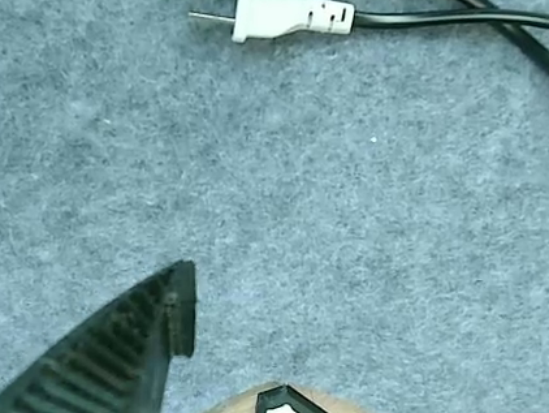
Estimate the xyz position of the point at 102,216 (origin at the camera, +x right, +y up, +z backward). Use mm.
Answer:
(-64, -4, -215)

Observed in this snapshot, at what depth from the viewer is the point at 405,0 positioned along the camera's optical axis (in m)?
0.19

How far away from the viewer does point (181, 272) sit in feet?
0.40

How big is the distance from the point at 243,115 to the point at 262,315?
8.1cm

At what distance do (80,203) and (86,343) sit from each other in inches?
4.85

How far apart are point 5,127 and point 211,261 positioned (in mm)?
89

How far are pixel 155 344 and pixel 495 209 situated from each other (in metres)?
0.16

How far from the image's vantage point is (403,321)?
0.24 meters

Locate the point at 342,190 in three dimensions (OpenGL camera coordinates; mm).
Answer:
(25, 6, -216)

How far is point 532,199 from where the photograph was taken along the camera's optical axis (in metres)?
0.22

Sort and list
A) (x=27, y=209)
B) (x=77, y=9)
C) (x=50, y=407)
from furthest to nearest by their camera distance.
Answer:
(x=27, y=209) > (x=77, y=9) > (x=50, y=407)

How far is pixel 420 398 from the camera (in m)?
0.25

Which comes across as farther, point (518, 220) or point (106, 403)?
point (518, 220)

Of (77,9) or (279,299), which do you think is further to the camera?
(279,299)

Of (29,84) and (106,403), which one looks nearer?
(106,403)

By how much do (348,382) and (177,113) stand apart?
12.9 centimetres

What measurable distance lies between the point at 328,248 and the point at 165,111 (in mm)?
80

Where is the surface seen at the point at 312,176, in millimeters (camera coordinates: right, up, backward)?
(14, 11, -214)

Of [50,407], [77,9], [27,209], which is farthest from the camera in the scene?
[27,209]

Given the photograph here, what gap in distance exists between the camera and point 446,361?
243 millimetres

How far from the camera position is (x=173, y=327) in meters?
0.12

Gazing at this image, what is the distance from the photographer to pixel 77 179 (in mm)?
209

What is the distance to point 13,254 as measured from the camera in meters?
0.22
